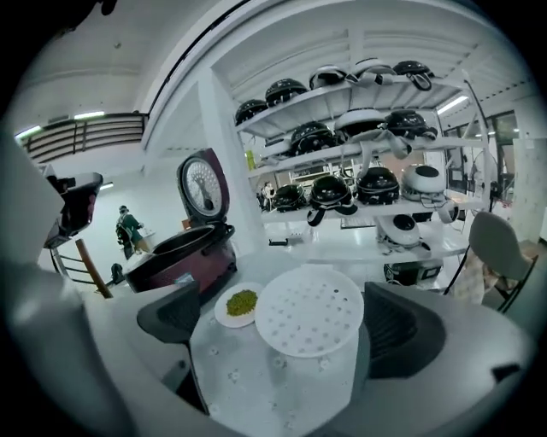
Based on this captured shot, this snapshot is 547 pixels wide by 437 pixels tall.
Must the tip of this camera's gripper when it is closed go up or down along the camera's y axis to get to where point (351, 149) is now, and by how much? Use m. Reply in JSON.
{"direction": "up", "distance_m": 0.504}

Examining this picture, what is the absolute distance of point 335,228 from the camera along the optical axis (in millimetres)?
1550

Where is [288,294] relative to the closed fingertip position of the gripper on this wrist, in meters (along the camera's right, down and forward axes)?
(0.039, 0.139, 0.217)

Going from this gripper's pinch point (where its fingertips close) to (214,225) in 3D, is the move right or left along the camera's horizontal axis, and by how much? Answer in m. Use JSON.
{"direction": "left", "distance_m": 0.222}

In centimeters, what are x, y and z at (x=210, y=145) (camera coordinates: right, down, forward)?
(-59.6, -70.3, 99.4)

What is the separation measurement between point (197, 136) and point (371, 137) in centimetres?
337.3

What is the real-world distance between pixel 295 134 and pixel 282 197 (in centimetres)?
54.9

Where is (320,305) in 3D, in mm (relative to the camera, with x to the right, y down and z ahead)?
(106, 197, 272)

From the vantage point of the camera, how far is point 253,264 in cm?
51.7

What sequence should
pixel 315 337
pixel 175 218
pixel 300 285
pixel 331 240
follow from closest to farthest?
pixel 315 337 → pixel 300 285 → pixel 331 240 → pixel 175 218

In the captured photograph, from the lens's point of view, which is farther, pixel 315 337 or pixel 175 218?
pixel 175 218

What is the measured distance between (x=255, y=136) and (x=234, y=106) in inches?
15.22

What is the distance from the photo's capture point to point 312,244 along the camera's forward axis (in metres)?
1.331

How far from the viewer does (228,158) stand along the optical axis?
3.198ft

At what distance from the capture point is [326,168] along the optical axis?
17.290 ft

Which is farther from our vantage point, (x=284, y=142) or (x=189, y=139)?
(x=189, y=139)

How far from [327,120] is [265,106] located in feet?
2.207

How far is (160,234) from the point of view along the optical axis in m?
3.112

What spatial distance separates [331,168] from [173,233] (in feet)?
21.484

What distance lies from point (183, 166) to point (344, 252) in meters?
1.257

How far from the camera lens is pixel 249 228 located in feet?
3.789

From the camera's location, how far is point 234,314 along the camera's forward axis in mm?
288

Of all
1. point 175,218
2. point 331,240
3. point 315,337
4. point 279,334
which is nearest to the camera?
point 315,337

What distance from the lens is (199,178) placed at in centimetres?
44.1

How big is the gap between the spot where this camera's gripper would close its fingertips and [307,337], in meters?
0.214

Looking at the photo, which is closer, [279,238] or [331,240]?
[279,238]

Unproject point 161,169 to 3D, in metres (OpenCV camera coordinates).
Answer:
(-3.678, -1.726, 3.170)
